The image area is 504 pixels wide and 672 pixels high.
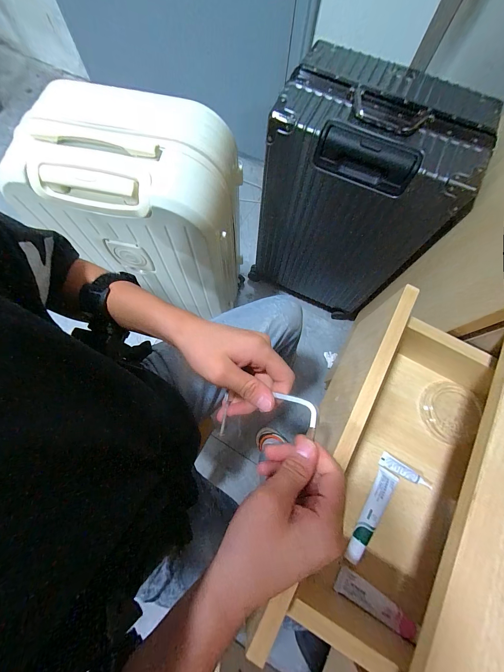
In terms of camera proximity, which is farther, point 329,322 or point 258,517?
point 329,322

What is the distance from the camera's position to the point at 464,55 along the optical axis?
0.72 meters

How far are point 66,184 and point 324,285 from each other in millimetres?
751

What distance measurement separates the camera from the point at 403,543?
36.1cm

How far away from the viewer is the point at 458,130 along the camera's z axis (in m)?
0.52

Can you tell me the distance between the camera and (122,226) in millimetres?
517

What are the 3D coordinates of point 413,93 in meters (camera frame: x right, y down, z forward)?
(0.318, -0.479, 0.534)

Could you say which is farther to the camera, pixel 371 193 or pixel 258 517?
pixel 371 193

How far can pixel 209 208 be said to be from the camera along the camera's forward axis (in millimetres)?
496

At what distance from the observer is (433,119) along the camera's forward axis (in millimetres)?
520

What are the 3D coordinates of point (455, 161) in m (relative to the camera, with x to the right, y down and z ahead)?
(0.366, -0.316, 0.492)

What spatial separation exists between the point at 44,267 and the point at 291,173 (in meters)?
0.57

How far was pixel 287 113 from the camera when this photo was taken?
51.8cm

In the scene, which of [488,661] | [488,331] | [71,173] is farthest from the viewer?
[71,173]

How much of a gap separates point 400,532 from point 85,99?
865 mm

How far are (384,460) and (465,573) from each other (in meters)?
0.15

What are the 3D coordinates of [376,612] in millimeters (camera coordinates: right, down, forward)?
(147, 327, 331)

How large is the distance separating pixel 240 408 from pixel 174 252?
0.42 meters

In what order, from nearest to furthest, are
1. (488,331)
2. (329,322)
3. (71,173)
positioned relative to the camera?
1. (488,331)
2. (71,173)
3. (329,322)

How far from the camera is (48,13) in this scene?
3.815 ft

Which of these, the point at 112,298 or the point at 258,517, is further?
the point at 112,298

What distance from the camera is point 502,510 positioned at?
248 mm

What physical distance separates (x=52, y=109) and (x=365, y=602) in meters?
0.89
